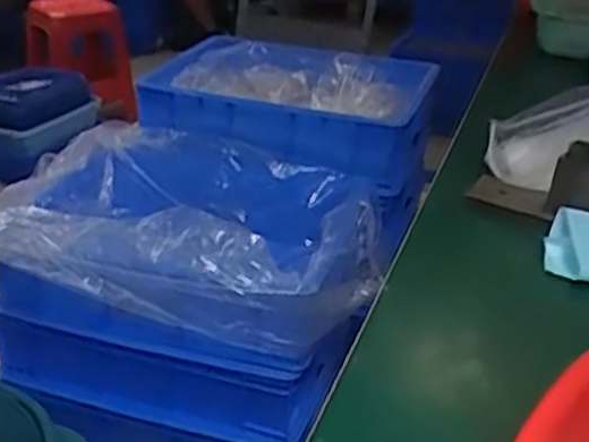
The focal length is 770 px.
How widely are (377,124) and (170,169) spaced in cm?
30.3

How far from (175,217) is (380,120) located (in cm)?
34.2

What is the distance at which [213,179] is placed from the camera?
1068 mm

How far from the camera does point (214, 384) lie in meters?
0.871

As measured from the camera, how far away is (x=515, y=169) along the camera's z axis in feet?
2.486

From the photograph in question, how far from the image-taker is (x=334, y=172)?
103.3 cm

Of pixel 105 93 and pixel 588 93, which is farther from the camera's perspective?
pixel 105 93

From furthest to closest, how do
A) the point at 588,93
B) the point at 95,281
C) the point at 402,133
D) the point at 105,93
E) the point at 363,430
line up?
the point at 105,93 > the point at 402,133 > the point at 363,430 > the point at 95,281 > the point at 588,93

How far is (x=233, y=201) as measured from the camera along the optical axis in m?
1.057

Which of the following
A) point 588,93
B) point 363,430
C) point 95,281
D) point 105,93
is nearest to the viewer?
point 588,93

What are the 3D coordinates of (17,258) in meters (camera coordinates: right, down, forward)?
(-0.306, 0.042, 0.838)

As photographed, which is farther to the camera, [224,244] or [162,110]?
[162,110]

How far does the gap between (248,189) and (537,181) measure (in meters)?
0.439

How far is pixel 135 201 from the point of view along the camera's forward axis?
1.099 metres

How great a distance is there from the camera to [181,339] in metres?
0.849

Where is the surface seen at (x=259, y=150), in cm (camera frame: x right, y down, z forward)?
(-4.8, -9.8, 106.5)

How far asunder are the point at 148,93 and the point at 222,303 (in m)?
0.420

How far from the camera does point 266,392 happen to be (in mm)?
853

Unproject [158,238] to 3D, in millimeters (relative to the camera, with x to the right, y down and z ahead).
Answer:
(-150, 19, 836)

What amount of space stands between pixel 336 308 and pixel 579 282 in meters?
0.285

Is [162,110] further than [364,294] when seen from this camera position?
Yes

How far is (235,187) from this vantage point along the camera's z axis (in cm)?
106.3

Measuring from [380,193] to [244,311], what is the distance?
33.2 centimetres
